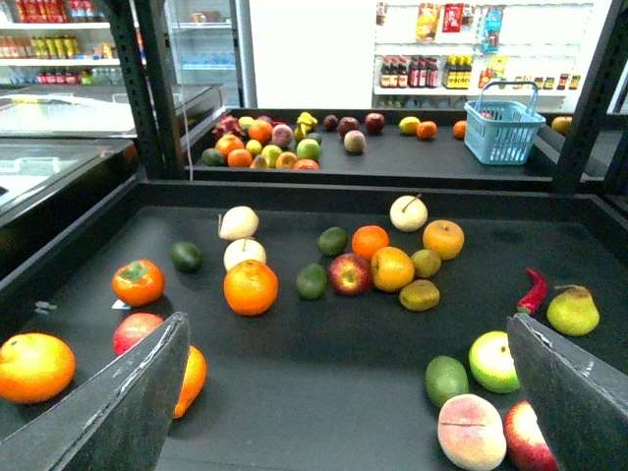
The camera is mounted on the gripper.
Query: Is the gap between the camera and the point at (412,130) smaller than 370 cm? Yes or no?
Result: yes
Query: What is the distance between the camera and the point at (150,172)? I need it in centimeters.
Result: 109.6 cm
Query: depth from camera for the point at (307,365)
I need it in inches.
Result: 24.2 in
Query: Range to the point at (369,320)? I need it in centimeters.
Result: 69.6 cm
